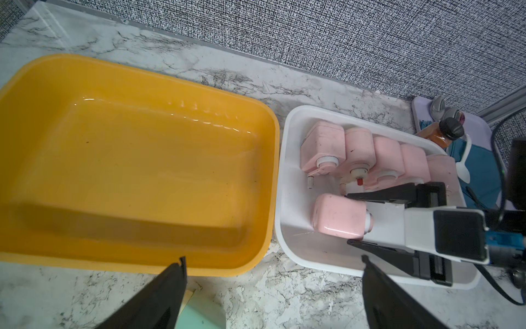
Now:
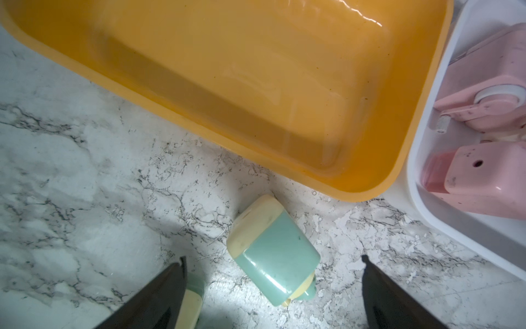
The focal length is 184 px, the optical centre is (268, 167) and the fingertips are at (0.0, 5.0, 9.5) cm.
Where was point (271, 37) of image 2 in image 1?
[175, 163]
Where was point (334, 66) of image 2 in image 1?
[226, 167]
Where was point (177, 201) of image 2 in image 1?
out of view
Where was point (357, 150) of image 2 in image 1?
[256, 221]
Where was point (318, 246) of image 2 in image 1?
[246, 314]
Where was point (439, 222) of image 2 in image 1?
[311, 262]
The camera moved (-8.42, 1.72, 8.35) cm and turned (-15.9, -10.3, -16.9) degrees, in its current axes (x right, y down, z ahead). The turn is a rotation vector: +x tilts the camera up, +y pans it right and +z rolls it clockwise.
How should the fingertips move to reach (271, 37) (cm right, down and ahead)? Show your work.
Same point in image 1: (175, 163)
Lens distortion: small, but non-square pixels can throw off triangulation
Depth ≈ 22.4 cm
Right of the camera ≈ 0.4 cm
Down from the camera ≈ -14.8 cm
From the fingertips = (right, down, depth) - fingertips = (0.4, -14.8, 22.4) - (0.0, 5.0, 9.5) = (0.4, -19.8, 12.9) cm
Between the fingers? no
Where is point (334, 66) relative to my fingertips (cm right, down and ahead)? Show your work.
Same point in image 1: (226, 167)
Lens distortion: small
With the camera's turn undone = (226, 167) rotated by (15.9, 10.3, 16.9) degrees = (268, 108)
Disparity in x = 268 - 334 = -66 px
Pixels from centre = 268 - 268 = 0 px
Depth = (focal length × move right - pixels from centre × move ahead) / disparity = (184 × (-8.42) - 0 × 8.35) / (-66) = (-1549.28 - 0) / (-66) = -1549.28 / (-66) = 23.5 cm
Right of the camera ≈ 8.4 cm
Down from the camera ≈ -12.1 cm
From the fingertips = (right, down, depth) - fingertips = (8.4, -12.1, 23.5) - (0.0, 5.0, 9.5) = (8.4, -17.1, 14.0) cm
Between the fingers? no
